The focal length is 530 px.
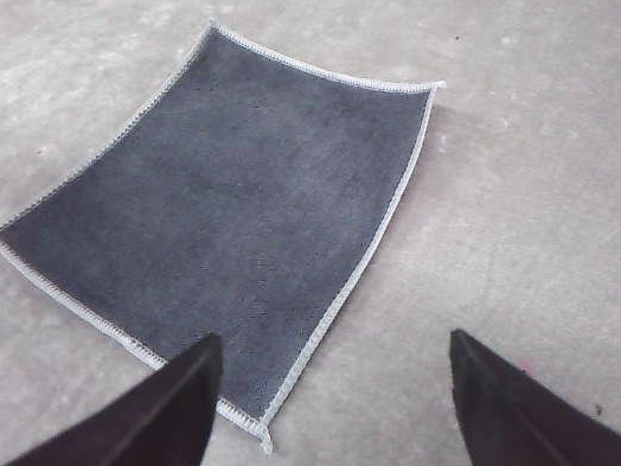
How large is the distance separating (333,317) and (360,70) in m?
0.22

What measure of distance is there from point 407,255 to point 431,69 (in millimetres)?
173

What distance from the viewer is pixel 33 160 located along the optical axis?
16.45 inches

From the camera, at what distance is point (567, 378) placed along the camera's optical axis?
0.27 meters

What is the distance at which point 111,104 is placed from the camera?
1.458ft

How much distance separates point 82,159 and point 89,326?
145 millimetres

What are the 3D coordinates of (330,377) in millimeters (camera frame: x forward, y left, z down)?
(289, -11, 78)

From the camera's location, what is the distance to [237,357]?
0.30 metres

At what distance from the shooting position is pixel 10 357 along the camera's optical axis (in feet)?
1.06

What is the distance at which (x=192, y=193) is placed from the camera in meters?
0.37

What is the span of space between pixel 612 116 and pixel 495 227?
0.416ft

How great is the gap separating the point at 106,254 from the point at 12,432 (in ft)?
0.36

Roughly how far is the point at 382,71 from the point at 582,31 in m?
0.16

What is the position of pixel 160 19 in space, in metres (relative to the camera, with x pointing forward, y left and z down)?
(0.506, 0.140, -0.200)

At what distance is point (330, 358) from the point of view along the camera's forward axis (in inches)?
11.61

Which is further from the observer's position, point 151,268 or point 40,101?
point 40,101

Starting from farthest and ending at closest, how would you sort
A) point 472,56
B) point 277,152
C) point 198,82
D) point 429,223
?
point 198,82 → point 472,56 → point 277,152 → point 429,223

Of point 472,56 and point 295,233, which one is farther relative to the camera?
point 472,56

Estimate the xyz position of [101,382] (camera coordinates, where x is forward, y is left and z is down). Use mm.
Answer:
(307, 116, 83)

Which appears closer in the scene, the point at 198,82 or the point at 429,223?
the point at 429,223

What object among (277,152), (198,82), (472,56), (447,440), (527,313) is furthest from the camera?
(198,82)

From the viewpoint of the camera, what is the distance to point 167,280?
33.5cm

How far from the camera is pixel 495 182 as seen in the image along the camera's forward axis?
345 millimetres
